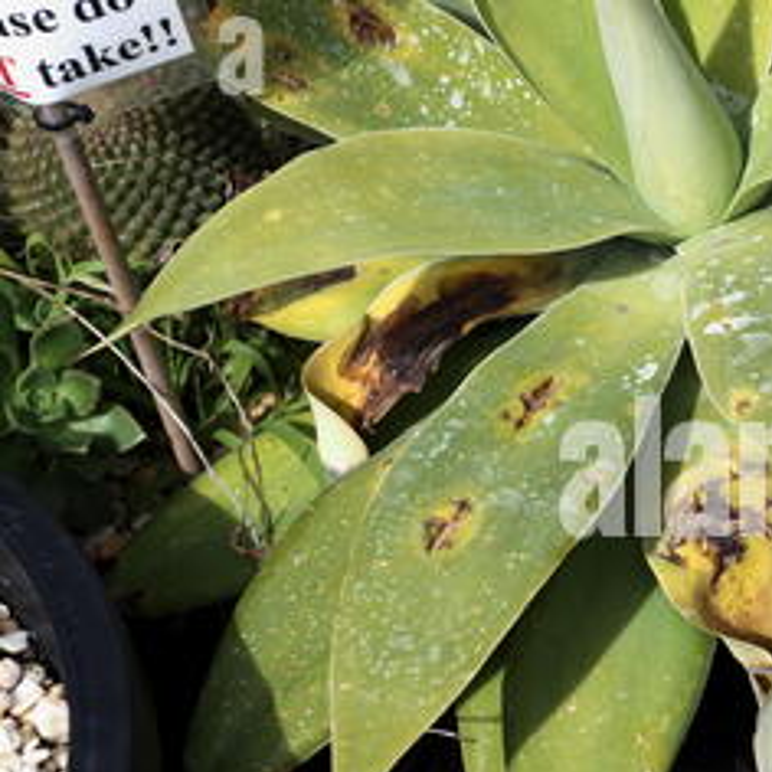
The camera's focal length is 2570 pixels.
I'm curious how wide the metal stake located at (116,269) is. 7 mm
